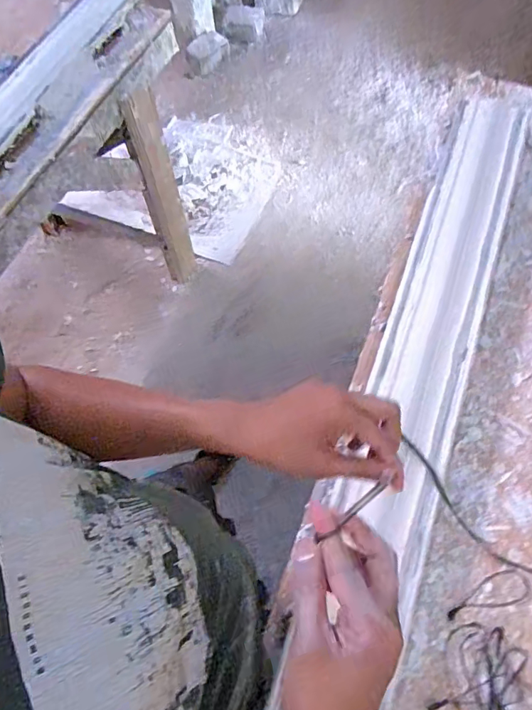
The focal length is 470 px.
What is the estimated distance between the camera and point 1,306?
1797 millimetres

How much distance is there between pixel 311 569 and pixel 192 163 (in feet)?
6.596

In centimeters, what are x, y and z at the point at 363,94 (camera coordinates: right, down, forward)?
(46.4, -124.2, 223.1)

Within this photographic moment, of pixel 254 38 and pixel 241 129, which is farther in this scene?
pixel 254 38

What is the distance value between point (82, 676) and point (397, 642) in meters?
0.195

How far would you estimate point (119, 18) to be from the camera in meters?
1.107

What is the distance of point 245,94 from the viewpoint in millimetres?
2239

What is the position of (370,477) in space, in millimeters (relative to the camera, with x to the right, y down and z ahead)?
(85, 99, 376)

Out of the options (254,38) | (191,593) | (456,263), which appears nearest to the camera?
(191,593)

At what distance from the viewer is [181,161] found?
204.3 centimetres

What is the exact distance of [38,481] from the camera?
285mm

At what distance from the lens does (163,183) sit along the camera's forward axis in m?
1.378

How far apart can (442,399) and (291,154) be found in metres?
1.673

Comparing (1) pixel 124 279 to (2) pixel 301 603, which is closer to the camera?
(2) pixel 301 603

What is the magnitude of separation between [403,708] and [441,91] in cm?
241.5

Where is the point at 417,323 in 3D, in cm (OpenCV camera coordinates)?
(23.7, -5.0, 72.9)

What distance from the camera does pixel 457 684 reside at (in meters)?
0.571

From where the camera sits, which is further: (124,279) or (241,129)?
(241,129)

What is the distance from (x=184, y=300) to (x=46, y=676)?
162.7cm

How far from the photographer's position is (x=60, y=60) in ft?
3.473

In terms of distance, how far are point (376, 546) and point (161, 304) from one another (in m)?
1.606

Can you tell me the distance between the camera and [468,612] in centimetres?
60.4

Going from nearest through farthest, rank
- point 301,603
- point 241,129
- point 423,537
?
1. point 301,603
2. point 423,537
3. point 241,129
